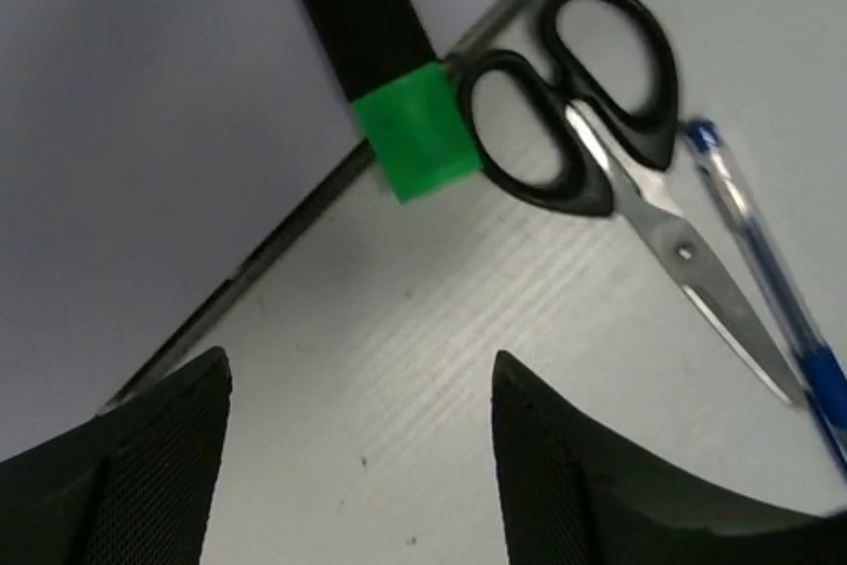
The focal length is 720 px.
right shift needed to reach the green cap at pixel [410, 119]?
yes
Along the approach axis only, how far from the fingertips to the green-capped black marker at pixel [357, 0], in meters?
approx. 0.097 meters
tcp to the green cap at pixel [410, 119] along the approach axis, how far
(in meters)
approx. 0.077 meters
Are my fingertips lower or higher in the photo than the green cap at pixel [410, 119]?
lower
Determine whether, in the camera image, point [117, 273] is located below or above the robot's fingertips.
above
